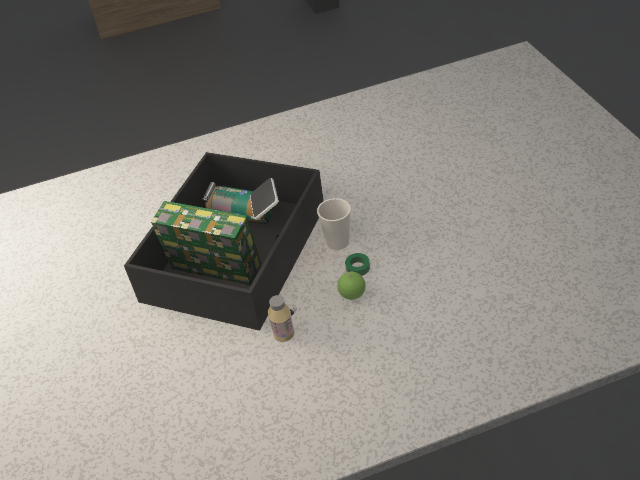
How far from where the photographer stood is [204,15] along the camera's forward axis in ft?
14.387

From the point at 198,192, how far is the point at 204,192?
3.1 cm

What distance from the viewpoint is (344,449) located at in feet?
4.657

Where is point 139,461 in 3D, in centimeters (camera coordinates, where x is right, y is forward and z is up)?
(-33.7, 144.5, -41.4)

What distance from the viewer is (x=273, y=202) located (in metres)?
1.705

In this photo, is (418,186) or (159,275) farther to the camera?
(418,186)

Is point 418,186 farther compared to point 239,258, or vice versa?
point 418,186

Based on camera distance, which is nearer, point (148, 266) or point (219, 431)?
point (219, 431)

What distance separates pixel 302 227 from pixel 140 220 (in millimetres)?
439

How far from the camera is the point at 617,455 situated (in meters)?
2.225

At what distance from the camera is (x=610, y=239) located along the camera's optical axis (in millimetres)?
1726

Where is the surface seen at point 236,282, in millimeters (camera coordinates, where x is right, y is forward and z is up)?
(-188, 1742, -96)

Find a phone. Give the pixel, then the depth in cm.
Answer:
[263,198], 176.1 cm

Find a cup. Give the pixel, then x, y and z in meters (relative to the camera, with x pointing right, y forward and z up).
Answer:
(335,228), at (0.035, 1.730, 0.026)

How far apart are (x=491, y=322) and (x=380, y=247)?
0.323 meters

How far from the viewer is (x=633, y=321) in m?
1.559

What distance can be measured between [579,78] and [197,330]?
2.586 meters

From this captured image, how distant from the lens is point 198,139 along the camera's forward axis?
2.157m

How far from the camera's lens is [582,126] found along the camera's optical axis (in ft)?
6.639
